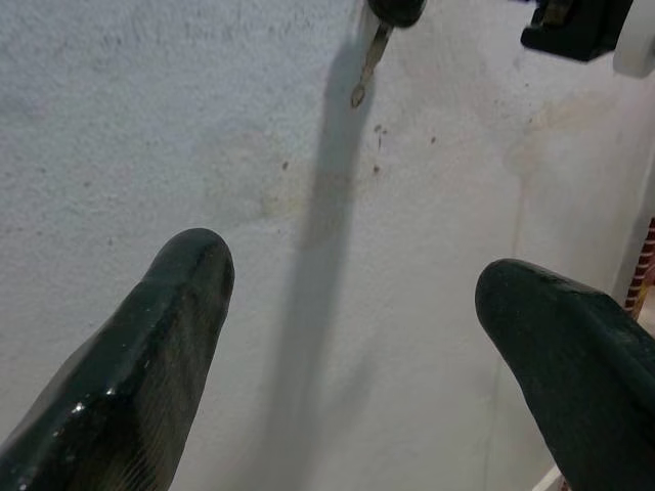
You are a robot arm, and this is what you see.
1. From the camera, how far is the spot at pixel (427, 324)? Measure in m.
Roughly 0.371 m.
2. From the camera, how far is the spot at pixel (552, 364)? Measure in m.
Roughly 0.075 m.
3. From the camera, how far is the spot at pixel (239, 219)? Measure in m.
Roughly 0.225 m.
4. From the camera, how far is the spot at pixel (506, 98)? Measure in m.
Roughly 0.326 m.
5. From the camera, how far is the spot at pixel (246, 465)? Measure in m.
Roughly 0.297 m.
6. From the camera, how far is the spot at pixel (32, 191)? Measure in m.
Roughly 0.166 m.
